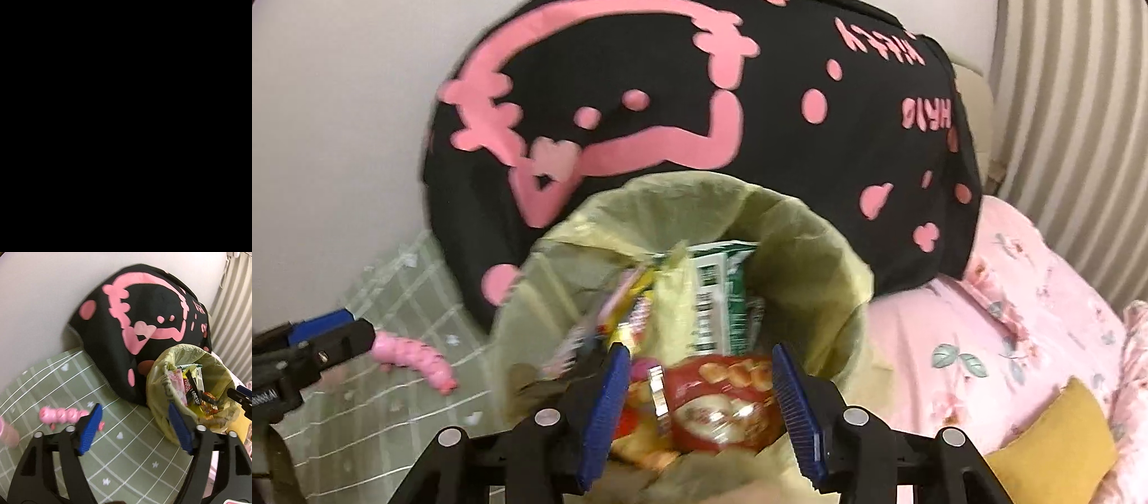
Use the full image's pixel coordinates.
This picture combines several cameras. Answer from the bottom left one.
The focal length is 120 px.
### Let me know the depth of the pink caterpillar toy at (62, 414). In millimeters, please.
Approx. 193 mm

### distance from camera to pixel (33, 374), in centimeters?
Approx. 19.9 cm

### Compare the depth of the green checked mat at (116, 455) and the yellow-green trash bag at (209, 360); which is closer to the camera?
The green checked mat

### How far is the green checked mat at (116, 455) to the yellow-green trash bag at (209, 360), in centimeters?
Approx. 31.4 cm

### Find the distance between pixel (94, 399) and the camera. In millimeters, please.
Approx. 240 mm

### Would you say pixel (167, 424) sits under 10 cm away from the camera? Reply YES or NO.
NO

